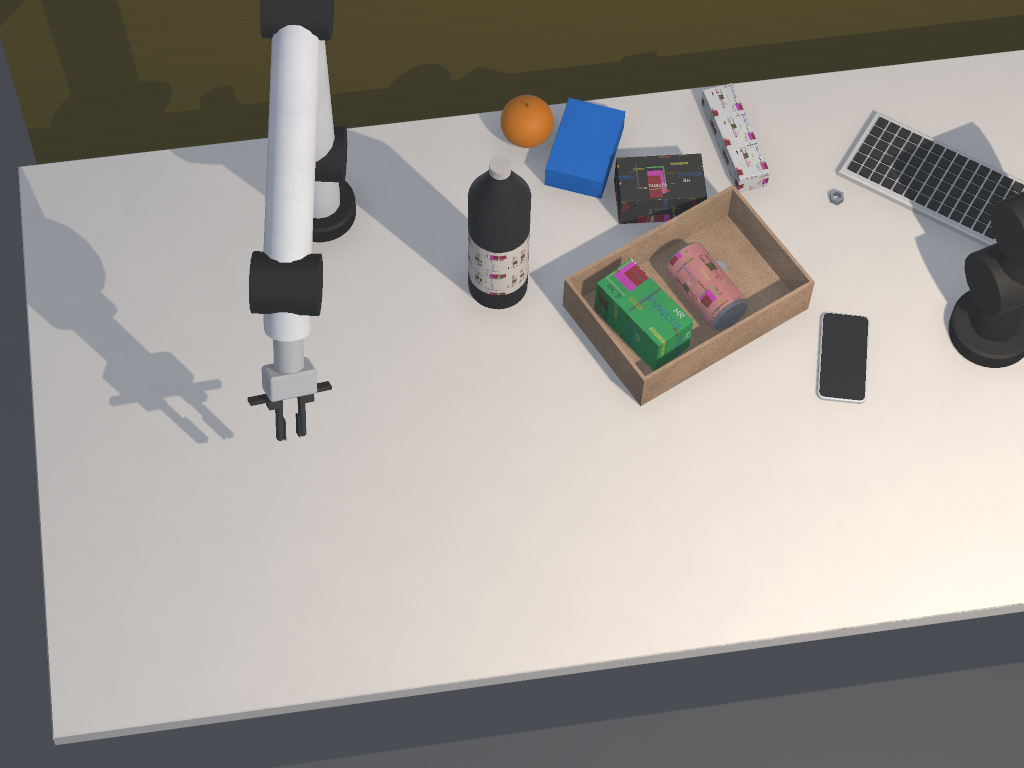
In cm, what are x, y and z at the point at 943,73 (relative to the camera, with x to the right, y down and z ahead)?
(67.3, -48.4, 358.2)

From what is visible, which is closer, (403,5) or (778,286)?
(778,286)

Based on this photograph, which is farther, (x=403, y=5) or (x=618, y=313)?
(x=403, y=5)

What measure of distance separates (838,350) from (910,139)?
390 millimetres

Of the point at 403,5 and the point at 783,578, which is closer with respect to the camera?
the point at 783,578

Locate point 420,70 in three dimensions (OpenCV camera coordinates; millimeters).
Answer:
(-150, -515, 3774)

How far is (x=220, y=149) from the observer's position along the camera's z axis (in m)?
3.492

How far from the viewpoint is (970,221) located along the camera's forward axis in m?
3.429

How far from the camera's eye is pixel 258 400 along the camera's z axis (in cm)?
307.1

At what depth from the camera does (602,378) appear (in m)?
3.310

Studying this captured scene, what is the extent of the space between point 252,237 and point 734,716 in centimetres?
125.7

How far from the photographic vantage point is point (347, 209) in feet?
11.159

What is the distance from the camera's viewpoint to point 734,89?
351.2cm

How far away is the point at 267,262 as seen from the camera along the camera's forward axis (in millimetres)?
2966

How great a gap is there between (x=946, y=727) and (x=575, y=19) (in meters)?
1.385

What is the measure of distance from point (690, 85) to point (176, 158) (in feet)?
3.093

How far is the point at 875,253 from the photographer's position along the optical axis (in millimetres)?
3420
